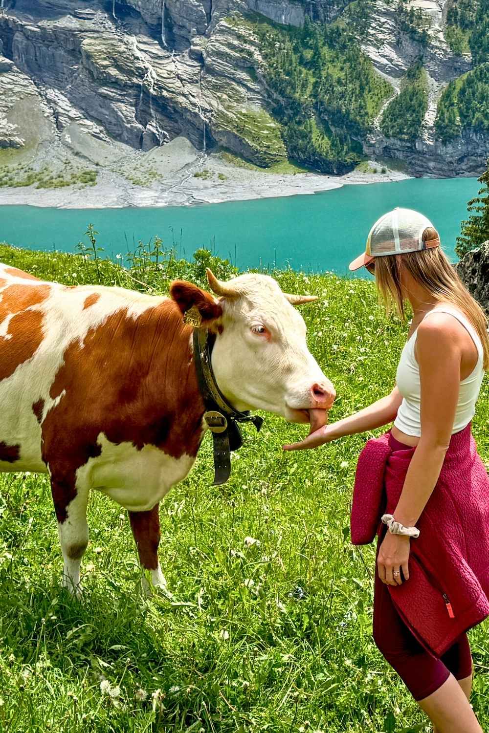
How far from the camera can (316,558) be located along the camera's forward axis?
392 cm

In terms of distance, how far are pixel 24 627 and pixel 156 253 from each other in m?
7.66

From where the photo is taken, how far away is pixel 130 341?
343 cm

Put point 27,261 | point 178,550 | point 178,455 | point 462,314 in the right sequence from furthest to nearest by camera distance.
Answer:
point 27,261
point 178,550
point 178,455
point 462,314

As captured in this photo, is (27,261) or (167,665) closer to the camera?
(167,665)

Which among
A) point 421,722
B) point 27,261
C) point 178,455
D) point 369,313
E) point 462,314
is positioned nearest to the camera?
point 462,314

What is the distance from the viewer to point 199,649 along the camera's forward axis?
3.12 m

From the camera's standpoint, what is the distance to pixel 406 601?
2.26m

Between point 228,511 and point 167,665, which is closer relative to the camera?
point 167,665

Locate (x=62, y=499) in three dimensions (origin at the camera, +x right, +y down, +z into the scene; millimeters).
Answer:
(-1036, 757, 3453)

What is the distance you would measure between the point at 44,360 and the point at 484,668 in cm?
295

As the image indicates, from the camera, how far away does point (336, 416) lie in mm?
6367

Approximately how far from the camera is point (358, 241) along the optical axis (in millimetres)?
46438

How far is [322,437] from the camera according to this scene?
2.74 metres

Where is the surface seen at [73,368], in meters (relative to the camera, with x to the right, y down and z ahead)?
(-0.97, 0.01, 3.43)

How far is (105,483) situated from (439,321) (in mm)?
2218

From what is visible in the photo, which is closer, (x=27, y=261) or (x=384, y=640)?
(x=384, y=640)

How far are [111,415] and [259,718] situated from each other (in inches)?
65.3

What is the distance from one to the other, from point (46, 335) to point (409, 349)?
227cm

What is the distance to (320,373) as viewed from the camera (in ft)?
9.63

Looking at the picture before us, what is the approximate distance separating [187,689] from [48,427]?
1557 mm

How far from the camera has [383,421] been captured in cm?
279

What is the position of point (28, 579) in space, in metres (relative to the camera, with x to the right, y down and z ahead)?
(-1.33, 1.31, 3.72)
